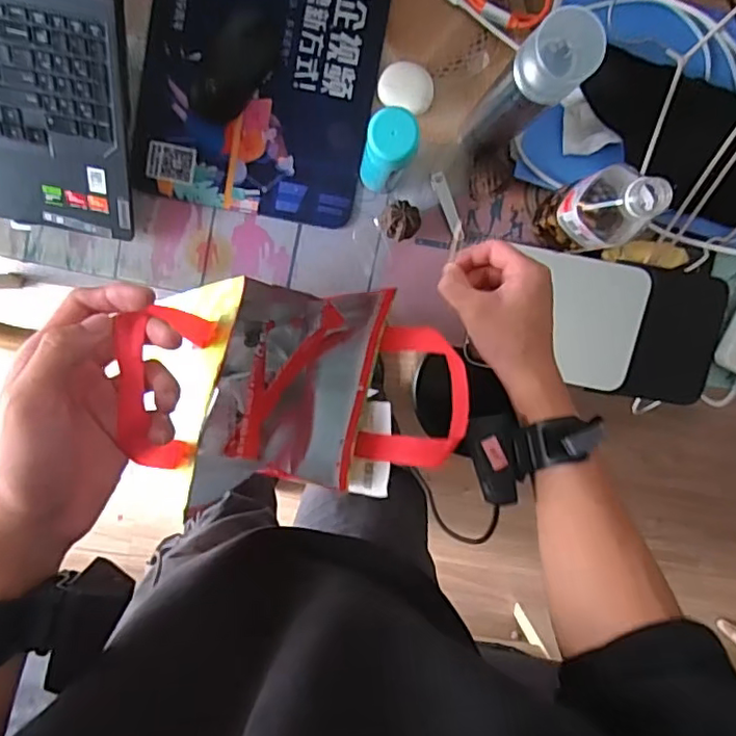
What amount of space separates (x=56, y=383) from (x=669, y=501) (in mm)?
1613

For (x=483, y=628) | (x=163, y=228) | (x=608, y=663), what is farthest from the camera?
(x=483, y=628)

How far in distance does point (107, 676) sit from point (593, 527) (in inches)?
12.87

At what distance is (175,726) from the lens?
1.071ft

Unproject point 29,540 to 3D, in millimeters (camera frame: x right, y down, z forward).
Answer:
(-176, 90, 317)

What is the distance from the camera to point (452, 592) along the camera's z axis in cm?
155.3

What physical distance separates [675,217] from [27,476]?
66.6 cm

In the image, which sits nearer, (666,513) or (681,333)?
(681,333)

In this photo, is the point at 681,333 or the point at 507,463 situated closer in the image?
the point at 507,463

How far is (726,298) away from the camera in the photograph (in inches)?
28.30

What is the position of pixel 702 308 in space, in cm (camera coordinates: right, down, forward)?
(39.3, -7.0, 71.7)

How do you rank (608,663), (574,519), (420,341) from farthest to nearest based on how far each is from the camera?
(420,341) > (574,519) > (608,663)

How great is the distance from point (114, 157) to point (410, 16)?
0.349 m

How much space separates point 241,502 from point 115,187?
523 millimetres

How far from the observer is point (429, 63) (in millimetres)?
670

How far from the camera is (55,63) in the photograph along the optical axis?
21.10 inches

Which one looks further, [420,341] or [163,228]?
[163,228]

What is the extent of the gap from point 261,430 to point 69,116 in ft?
1.229

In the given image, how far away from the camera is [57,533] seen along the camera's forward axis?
33.1 cm

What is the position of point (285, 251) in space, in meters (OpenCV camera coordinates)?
(-0.093, -0.132, 0.687)

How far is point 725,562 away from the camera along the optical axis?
159.7 centimetres

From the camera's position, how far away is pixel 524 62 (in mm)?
466

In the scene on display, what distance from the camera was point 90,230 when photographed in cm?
65.1
